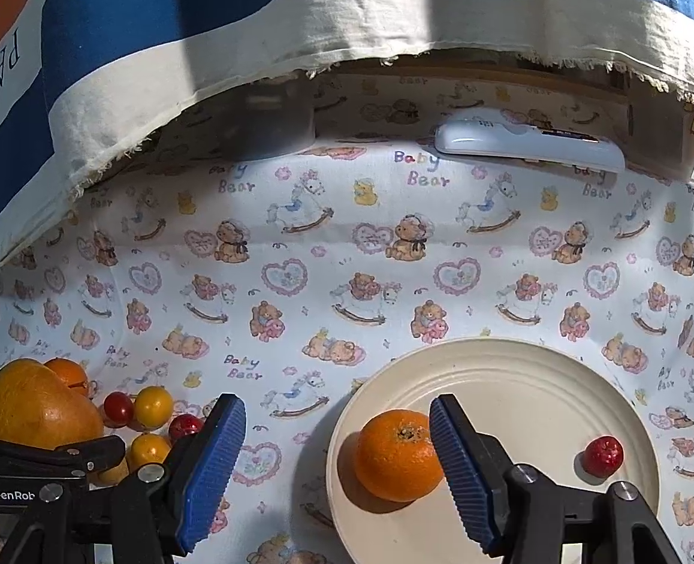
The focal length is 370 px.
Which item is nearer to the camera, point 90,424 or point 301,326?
point 90,424

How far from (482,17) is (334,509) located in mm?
330

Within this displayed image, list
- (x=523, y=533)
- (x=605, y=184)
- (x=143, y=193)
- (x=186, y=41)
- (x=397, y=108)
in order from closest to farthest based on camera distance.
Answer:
(x=523, y=533), (x=186, y=41), (x=605, y=184), (x=143, y=193), (x=397, y=108)

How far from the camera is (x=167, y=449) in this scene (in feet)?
0.609

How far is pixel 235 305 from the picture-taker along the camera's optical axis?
0.296 metres

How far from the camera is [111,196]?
10.07 inches

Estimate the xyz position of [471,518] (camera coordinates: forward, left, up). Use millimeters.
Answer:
(69, -29, -54)

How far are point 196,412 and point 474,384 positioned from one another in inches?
7.68

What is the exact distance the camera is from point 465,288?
275 millimetres

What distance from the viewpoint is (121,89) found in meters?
0.135

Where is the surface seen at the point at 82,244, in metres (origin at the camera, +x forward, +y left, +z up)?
(0.279, 0.247, 0.040)

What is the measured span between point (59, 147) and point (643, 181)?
0.381m

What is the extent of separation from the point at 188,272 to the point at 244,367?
0.092 metres

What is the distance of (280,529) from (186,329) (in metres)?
0.200

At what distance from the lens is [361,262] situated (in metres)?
0.268

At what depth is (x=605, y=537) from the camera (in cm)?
4.9

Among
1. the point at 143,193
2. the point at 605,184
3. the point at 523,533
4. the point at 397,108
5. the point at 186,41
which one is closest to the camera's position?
the point at 523,533

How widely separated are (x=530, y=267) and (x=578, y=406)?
11.0 centimetres

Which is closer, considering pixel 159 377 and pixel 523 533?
pixel 523 533

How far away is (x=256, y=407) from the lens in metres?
0.238

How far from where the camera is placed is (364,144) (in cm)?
25.5

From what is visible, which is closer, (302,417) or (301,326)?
(302,417)

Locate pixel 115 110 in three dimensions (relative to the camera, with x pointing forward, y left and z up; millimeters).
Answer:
(136, 109, 84)
